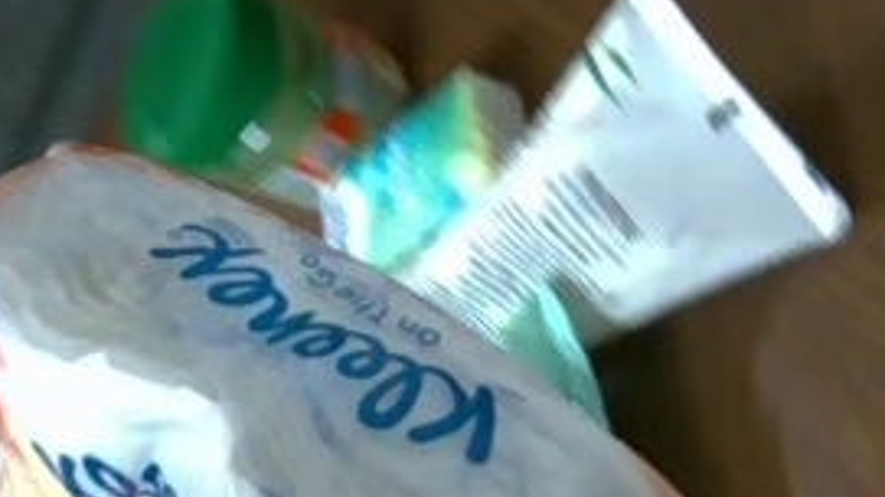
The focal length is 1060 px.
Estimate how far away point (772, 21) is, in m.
0.280
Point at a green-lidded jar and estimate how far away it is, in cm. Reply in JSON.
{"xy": [262, 89], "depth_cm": 33.9}
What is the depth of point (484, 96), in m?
0.326
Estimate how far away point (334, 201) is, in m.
0.361
